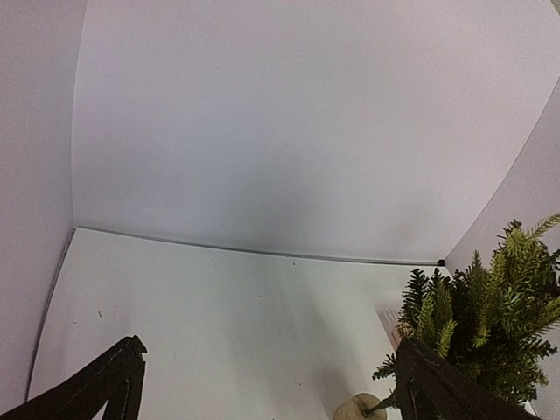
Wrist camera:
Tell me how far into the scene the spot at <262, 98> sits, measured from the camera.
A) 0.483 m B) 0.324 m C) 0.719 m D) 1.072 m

A) 0.483 m

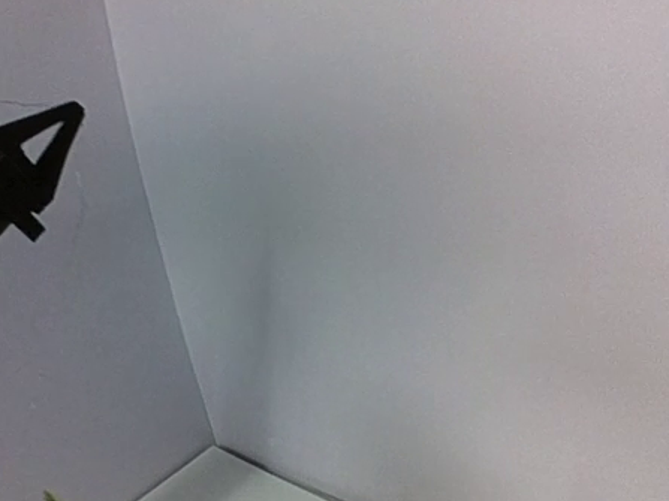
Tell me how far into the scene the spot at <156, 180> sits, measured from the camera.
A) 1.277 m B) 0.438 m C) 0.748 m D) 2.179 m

C) 0.748 m

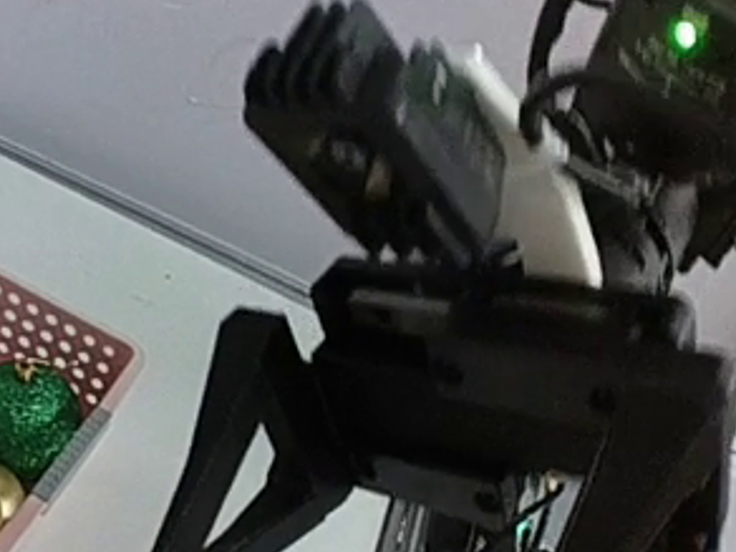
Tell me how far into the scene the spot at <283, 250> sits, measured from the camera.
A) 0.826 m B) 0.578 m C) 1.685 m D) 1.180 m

A) 0.826 m

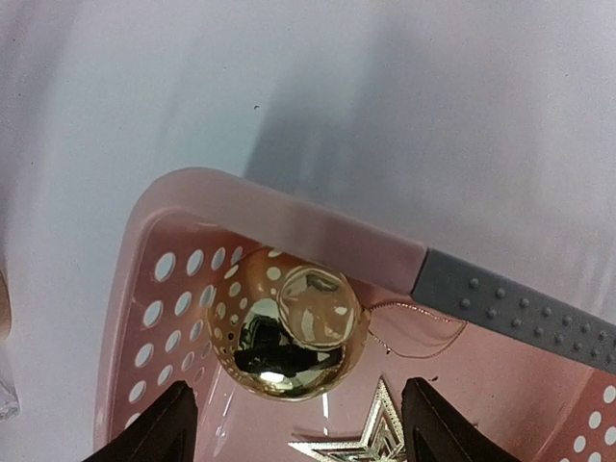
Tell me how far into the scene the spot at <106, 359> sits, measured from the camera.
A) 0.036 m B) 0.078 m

B) 0.078 m

